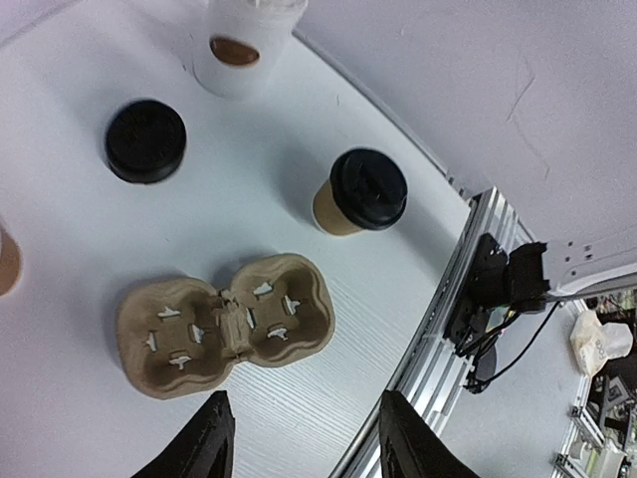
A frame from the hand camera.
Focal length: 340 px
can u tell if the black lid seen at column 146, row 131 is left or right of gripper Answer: I'd say left.
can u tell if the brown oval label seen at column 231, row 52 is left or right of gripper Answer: I'd say left.
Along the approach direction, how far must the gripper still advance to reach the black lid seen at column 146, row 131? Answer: The black lid seen at column 146, row 131: 10.4 inches.
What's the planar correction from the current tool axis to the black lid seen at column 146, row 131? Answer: Go 6.6 inches to the left and 1.9 inches up.
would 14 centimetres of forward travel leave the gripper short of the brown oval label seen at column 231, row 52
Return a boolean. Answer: True
